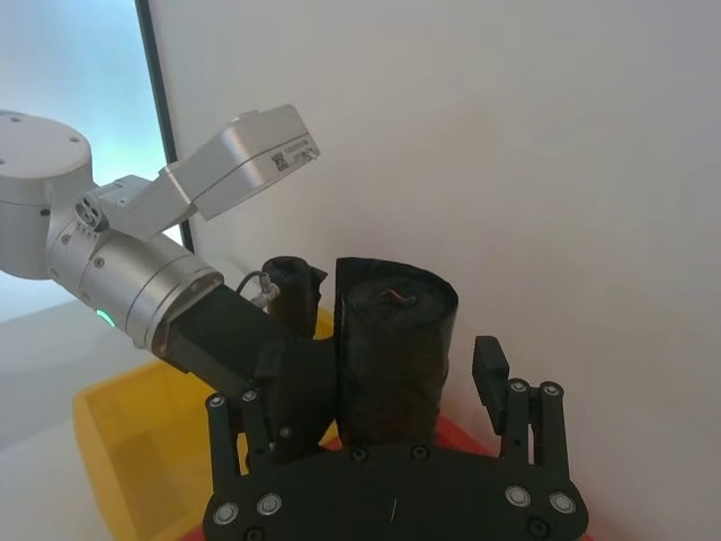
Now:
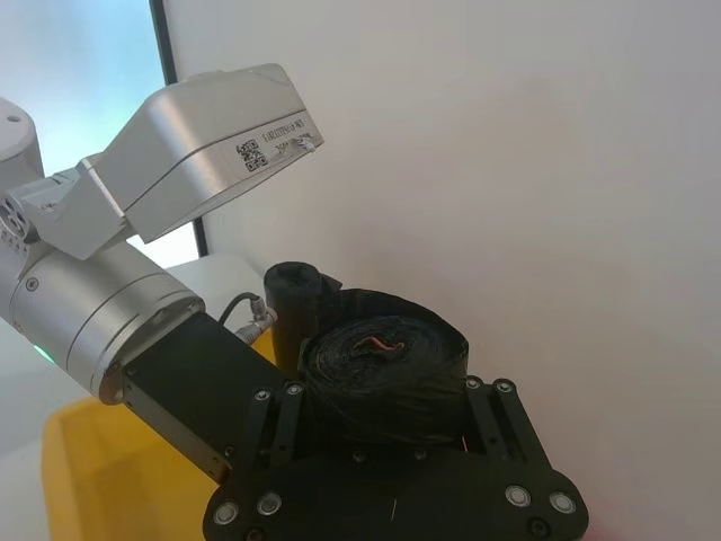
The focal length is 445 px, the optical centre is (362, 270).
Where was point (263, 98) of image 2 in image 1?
[284, 126]
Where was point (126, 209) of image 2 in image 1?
[194, 198]
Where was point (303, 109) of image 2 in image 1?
[307, 133]
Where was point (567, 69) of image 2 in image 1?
[495, 95]
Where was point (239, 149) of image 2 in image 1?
[273, 158]
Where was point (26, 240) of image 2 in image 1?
[96, 229]
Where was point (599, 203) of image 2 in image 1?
[524, 195]
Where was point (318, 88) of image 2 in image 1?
[300, 107]
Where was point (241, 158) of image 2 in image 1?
[274, 163]
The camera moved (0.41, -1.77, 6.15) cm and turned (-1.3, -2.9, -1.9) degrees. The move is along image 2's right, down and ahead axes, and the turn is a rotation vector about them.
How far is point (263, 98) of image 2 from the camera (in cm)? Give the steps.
Match in image 1: (284, 126)
Lens distortion: small
With the camera's turn undone = (284, 126) rotated by (1.3, 2.9, 1.9) degrees = (311, 114)
Disparity in x = 311 - 263 = 48 px
Pixels from centre = 311 - 362 = -51 px
Depth = (focal length * move right - pixels from centre * move ahead) / disparity = (445 * 0.41 - (-51) * 6.15) / 48 = (182.45 - (-313.65)) / 48 = 496.1 / 48 = 10.3 cm
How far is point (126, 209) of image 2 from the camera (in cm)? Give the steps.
Match in image 1: (194, 198)
Lens distortion: small
With the camera's turn undone = (194, 198) rotated by (1.3, 2.9, 1.9) degrees = (221, 184)
Disparity in x = 221 - 126 = 95 px
Pixels from centre = 221 - 362 = -141 px
Depth = (focal length * move right - pixels from centre * move ahead) / disparity = (445 * 0.41 - (-141) * 6.15) / 95 = (182.45 - (-867.15)) / 95 = 1049.6 / 95 = 11.0 cm
